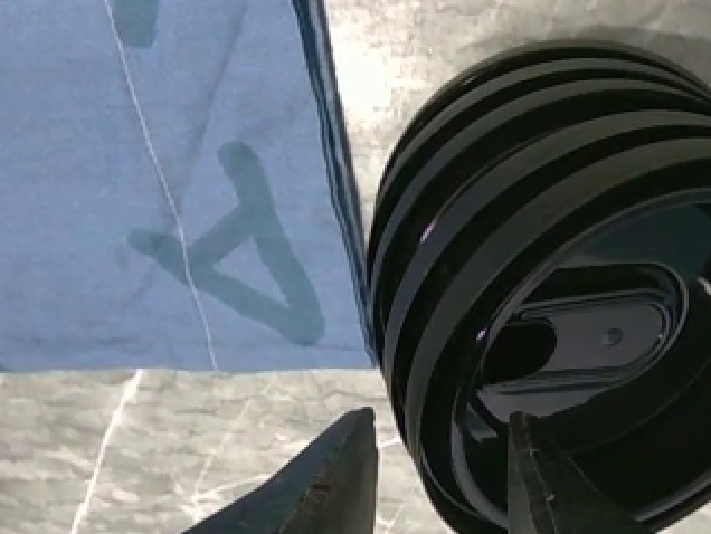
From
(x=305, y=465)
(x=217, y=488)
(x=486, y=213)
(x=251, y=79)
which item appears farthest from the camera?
(x=217, y=488)

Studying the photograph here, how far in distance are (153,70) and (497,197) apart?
0.117 metres

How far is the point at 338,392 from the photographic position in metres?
0.270

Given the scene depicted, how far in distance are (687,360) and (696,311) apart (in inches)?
0.46

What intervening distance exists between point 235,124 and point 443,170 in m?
0.085

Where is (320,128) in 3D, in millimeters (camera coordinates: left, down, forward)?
(8, -34, 221)

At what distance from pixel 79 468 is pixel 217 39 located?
0.176 meters

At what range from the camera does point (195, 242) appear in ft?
0.821

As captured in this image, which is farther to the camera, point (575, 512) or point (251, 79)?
point (251, 79)

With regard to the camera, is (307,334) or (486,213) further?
(307,334)

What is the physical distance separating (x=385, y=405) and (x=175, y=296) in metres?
0.070

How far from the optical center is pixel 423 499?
0.937 feet

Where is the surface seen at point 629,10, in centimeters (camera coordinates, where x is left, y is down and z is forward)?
(-6.0, -5.6, 19.0)

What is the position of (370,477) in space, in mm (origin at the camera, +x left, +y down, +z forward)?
(-3, 36, 150)

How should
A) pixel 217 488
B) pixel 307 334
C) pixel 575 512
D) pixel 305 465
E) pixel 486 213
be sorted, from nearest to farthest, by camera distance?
1. pixel 575 512
2. pixel 305 465
3. pixel 486 213
4. pixel 307 334
5. pixel 217 488

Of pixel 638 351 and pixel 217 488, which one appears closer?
pixel 638 351

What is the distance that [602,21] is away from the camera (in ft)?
0.632

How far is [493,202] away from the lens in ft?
0.461

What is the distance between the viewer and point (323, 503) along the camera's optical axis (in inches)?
4.17

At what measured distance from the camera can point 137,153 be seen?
9.45 inches

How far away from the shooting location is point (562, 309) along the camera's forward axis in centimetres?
15.4

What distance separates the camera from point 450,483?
152mm

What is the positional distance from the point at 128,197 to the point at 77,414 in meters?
0.095
